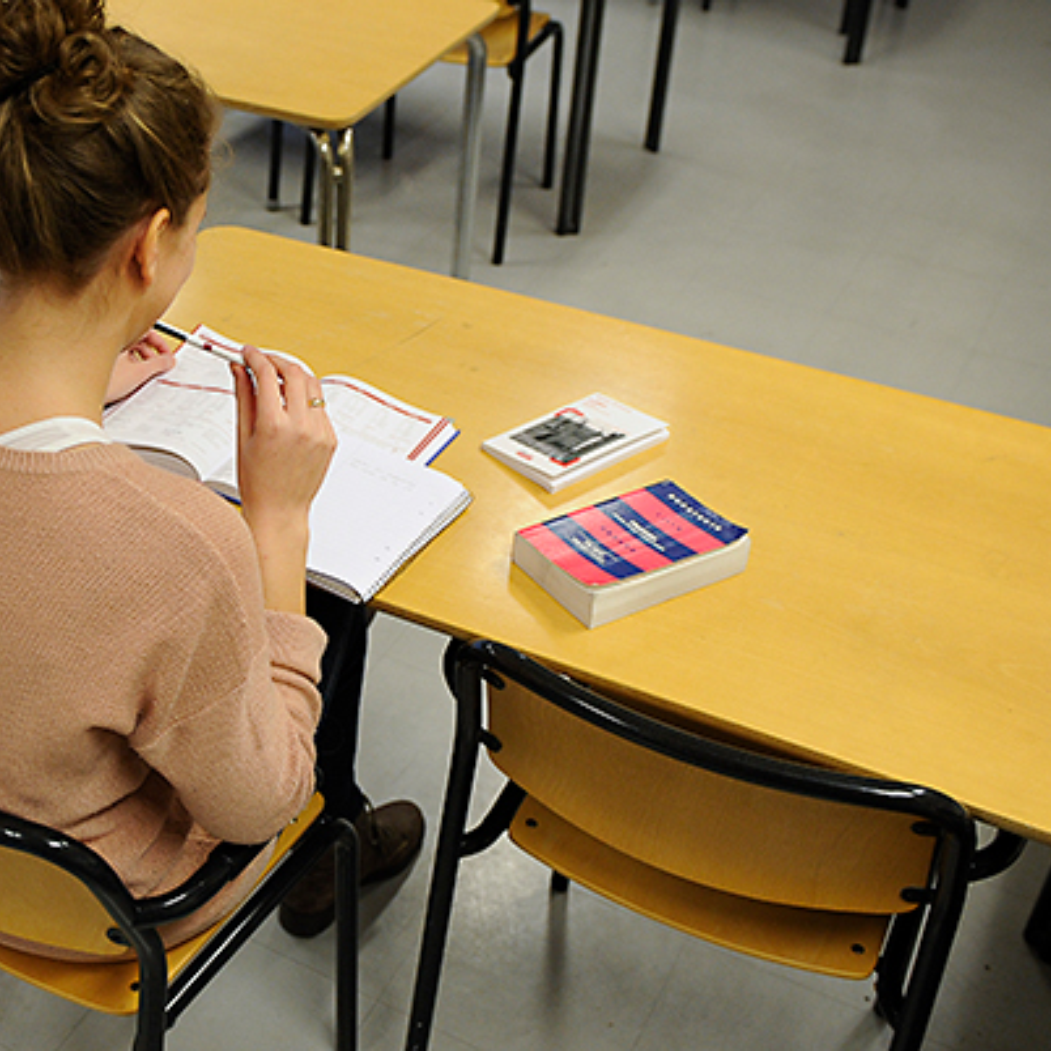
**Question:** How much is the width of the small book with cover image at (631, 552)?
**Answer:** 0.10 m

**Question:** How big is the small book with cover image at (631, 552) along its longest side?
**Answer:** 0.21 m

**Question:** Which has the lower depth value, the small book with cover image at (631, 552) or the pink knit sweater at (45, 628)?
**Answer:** The pink knit sweater

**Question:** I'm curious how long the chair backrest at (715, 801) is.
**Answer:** 0.37 m

